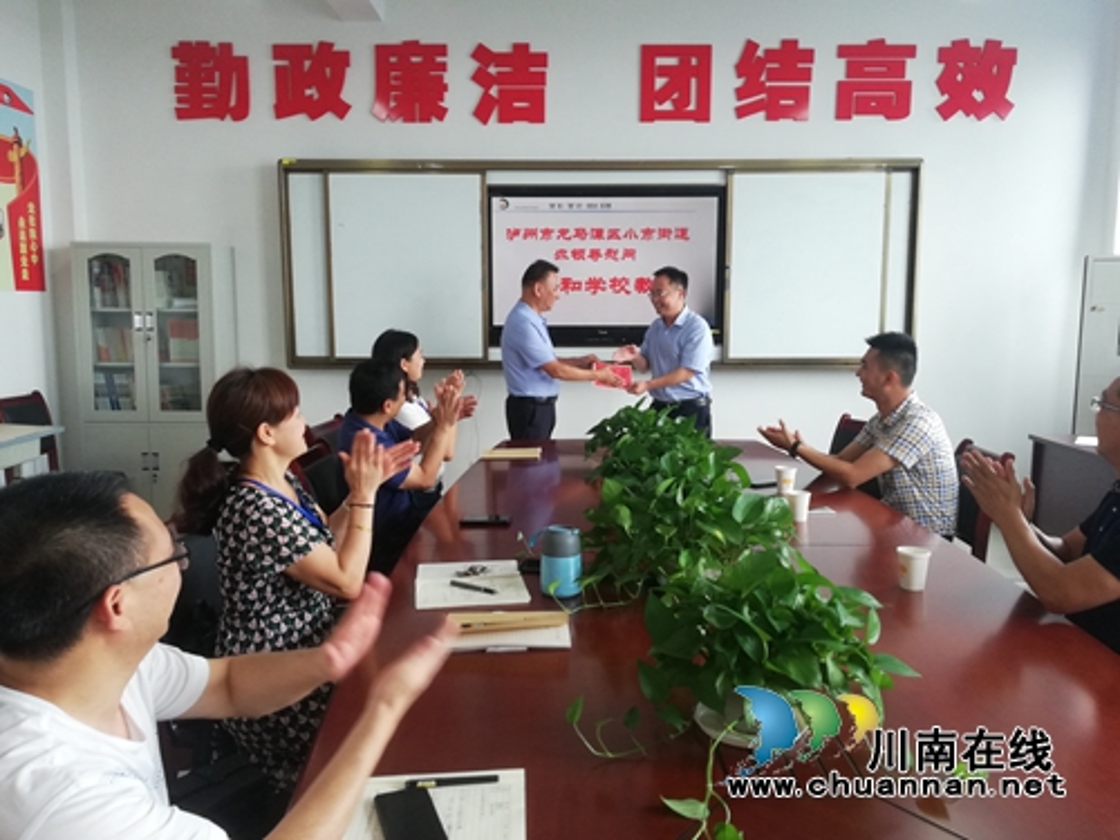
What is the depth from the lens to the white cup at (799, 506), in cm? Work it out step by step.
Edges: (798, 489), (798, 523)
True size across the view ≈ 10.1 cm
Size in the image = 523 − 489 = 34 px
Focal length ≈ 940 px
Depth = focal length × true size ÷ size in the image = 940 × 10.1 ÷ 34 = 279.2 cm
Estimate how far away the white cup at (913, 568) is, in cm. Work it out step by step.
Edges: (913, 546), (913, 591)
True size across the view ≈ 10.2 cm
Size in the image = 591 − 546 = 45 px
Depth = focal length × true size ÷ size in the image = 940 × 10.2 ÷ 45 = 213.1 cm
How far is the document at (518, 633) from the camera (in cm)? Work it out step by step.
Edges: (456, 639), (570, 636)
True size across the view ≈ 22.2 cm
Size in the image = √((570 − 456)² + (639 − 636)²) = 114 px
Depth = focal length × true size ÷ size in the image = 940 × 22.2 ÷ 114 = 183.1 cm
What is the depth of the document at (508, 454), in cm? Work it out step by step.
Edges: (482, 454), (541, 453)
True size across the view ≈ 25.8 cm
Size in the image = √((541 − 482)² + (454 − 453)²) = 59 px
Depth = focal length × true size ÷ size in the image = 940 × 25.8 ÷ 59 = 411.1 cm
